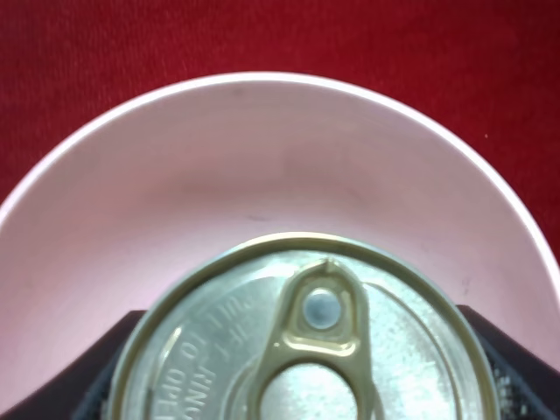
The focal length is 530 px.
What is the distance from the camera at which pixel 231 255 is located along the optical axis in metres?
0.094

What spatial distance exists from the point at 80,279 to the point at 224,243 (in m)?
0.051

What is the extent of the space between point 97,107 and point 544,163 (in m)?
0.193

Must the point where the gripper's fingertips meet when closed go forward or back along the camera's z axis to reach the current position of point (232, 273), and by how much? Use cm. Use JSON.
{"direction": "back", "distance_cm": 2.6}

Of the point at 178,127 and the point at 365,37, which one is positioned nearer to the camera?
the point at 178,127

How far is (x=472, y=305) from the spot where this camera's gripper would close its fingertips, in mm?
67

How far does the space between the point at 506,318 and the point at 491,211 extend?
1.16 inches

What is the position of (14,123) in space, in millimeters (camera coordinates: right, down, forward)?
(-116, -38, 234)

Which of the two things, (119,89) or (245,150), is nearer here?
(245,150)

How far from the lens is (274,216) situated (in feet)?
0.644

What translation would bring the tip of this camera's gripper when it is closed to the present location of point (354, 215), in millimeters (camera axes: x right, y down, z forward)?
(23, -28, 67)

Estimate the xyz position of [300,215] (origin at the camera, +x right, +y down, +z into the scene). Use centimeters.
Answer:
(0.7, 0.2, 19.5)

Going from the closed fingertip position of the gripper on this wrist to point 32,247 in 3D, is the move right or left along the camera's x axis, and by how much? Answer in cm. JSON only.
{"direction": "left", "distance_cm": 7.2}

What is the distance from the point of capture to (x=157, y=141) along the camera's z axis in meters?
0.166

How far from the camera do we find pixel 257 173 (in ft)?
0.619

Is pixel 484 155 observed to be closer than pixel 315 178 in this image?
No

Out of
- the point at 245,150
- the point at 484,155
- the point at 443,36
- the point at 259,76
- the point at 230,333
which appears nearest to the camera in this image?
the point at 230,333

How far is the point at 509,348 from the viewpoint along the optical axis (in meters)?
0.087

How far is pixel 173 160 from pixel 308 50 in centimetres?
10.3

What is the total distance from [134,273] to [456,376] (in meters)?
0.130

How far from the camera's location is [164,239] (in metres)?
0.190

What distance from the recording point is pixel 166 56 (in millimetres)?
246

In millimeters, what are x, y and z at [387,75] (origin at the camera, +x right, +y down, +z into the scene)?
(47, -61, 241)

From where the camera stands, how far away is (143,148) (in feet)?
0.542

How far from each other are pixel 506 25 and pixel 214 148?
0.160m

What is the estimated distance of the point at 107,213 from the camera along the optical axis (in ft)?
0.557

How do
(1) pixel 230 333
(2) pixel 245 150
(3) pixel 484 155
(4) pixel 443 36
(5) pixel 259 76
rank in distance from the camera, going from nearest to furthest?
1. (1) pixel 230 333
2. (5) pixel 259 76
3. (2) pixel 245 150
4. (3) pixel 484 155
5. (4) pixel 443 36
